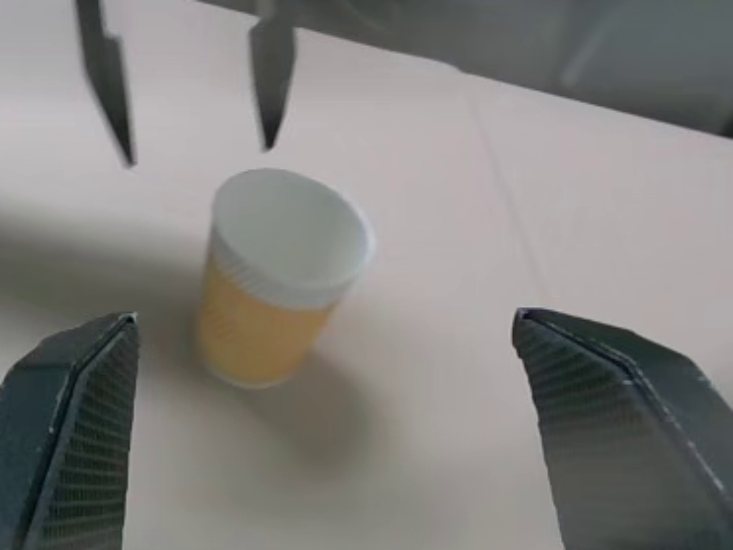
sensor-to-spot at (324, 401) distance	14.7 inches
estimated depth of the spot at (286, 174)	13.5 inches
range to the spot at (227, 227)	12.9 inches
